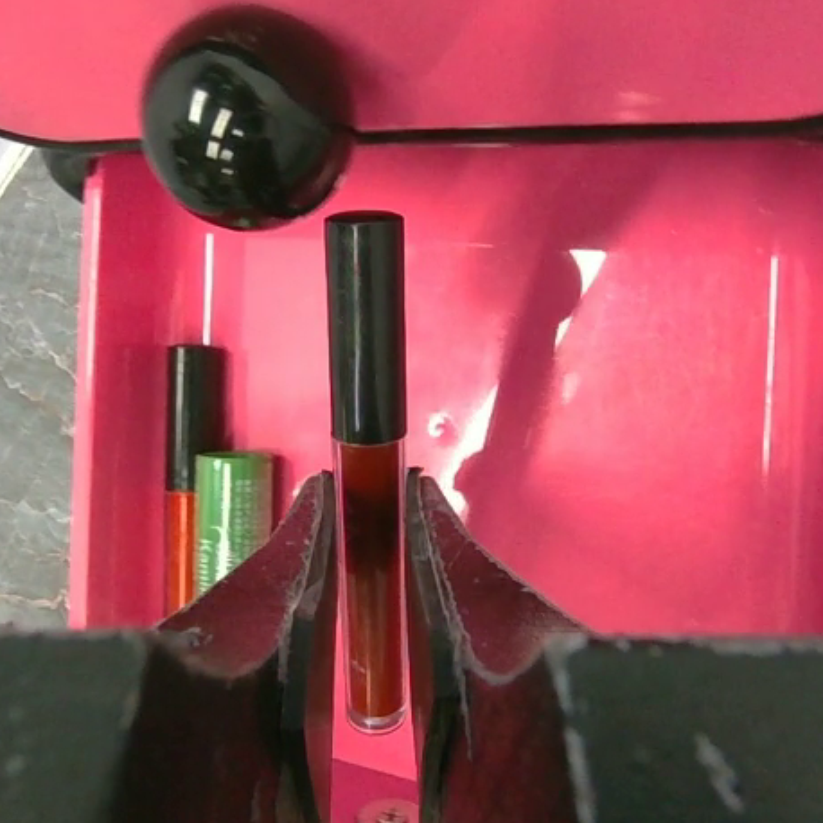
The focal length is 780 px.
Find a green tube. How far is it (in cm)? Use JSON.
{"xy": [236, 493], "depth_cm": 19.4}
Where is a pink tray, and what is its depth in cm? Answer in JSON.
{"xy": [653, 277], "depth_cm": 16.2}
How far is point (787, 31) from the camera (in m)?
0.089
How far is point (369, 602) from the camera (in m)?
0.146
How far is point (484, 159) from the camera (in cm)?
17.9
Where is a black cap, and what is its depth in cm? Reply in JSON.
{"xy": [362, 239], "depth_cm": 12.5}
